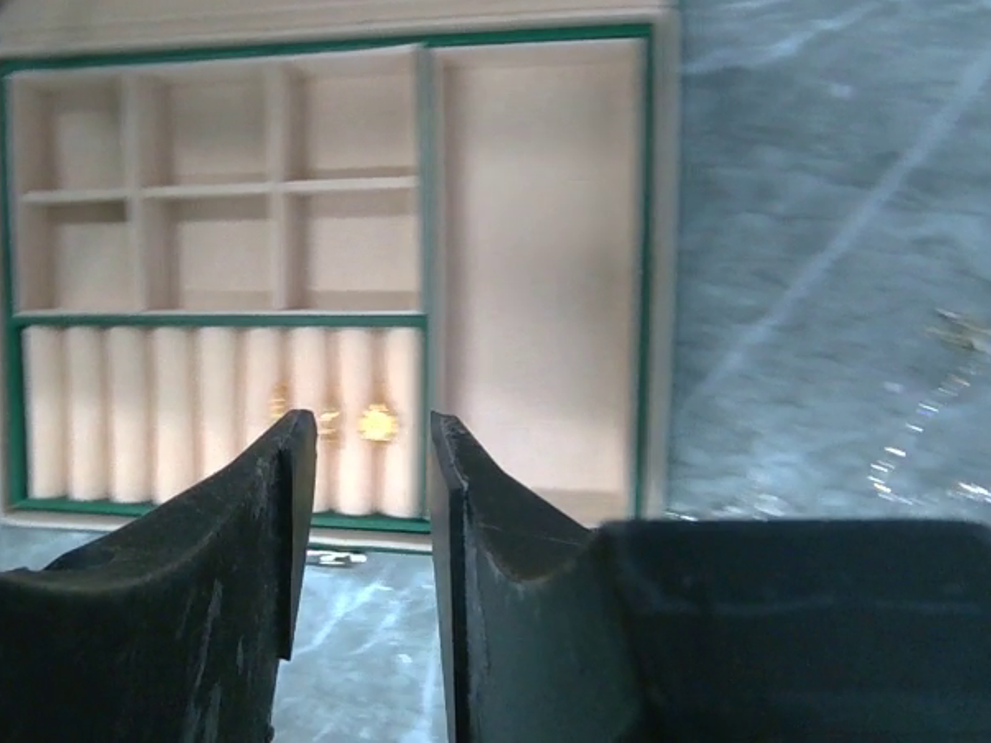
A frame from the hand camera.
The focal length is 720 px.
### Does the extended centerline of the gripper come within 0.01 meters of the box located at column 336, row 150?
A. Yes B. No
B.

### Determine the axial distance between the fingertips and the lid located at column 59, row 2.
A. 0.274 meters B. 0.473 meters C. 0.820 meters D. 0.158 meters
D.

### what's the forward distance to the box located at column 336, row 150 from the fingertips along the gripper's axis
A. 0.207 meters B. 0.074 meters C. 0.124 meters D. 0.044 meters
C.

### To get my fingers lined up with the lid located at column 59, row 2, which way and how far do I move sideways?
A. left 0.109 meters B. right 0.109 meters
A.

